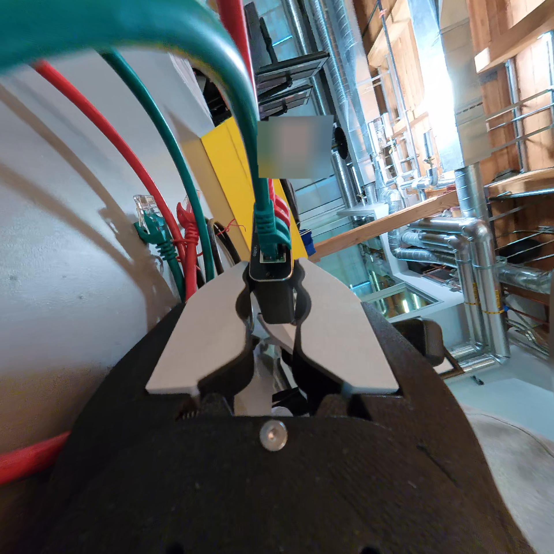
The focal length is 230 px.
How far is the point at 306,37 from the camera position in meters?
4.908

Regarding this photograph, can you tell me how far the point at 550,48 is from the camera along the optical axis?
1.948m

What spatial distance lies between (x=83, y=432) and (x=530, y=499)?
1.290ft

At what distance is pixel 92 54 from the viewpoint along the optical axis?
0.538 ft

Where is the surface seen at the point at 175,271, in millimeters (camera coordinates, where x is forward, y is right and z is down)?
(147, -64, -3)

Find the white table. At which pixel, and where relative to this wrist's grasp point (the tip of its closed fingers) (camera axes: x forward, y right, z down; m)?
[60,239], offset (-0.054, -0.083, -0.005)

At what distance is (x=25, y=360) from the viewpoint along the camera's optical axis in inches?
2.64

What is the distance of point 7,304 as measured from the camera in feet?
0.222

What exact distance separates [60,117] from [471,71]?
3.178m

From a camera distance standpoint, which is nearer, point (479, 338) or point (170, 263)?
point (170, 263)

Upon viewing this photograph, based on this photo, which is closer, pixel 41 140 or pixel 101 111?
pixel 41 140

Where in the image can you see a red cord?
(280, 207)

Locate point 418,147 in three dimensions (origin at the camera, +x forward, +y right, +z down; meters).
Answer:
(3.811, 2.321, -2.122)

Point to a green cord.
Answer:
[265, 228]

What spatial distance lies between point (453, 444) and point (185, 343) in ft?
0.245

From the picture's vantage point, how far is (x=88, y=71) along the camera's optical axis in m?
0.152

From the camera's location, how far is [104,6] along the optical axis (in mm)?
32

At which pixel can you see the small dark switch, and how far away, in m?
(271, 271), 0.116 m

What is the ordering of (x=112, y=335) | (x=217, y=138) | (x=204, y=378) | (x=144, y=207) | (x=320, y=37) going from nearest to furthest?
(x=204, y=378), (x=112, y=335), (x=144, y=207), (x=217, y=138), (x=320, y=37)

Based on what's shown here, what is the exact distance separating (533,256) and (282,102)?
10.375 feet

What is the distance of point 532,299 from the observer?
237.8 centimetres
